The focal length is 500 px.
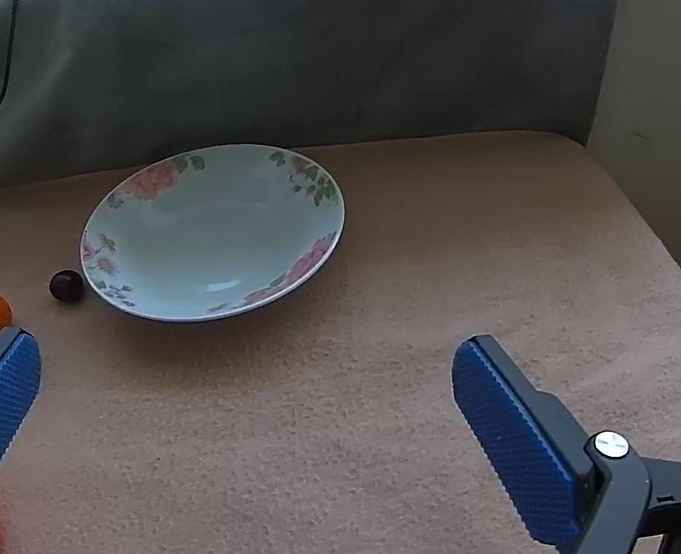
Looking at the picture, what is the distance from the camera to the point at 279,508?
0.21 meters

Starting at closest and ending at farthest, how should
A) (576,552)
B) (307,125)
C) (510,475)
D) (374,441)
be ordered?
(576,552) < (510,475) < (374,441) < (307,125)

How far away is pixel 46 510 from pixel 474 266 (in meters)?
0.29

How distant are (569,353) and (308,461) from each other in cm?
15.7

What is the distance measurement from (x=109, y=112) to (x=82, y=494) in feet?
0.92

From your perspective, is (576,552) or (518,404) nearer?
(576,552)

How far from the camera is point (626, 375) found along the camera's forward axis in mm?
252

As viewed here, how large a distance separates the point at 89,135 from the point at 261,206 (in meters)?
0.16

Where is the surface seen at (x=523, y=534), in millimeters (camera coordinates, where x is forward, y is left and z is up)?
(198, -89, -120)

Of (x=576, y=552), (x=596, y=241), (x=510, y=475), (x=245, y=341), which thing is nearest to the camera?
(x=576, y=552)

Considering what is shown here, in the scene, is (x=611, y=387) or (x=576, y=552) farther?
(x=611, y=387)

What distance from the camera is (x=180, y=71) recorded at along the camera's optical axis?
33.4 centimetres

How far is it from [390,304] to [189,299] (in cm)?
12.3

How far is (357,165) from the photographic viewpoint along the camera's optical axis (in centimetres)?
39.4

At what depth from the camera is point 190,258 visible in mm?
331

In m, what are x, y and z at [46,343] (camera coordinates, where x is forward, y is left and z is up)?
(0.281, 0.186, -0.050)

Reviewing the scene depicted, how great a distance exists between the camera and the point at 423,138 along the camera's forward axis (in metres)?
0.41

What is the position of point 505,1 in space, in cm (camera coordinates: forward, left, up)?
(32.5, -13.6, 20.0)

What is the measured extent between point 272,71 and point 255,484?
0.28 m

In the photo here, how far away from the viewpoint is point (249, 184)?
14.59 inches

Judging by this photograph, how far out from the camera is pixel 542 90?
1.262ft

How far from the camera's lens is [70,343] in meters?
0.28
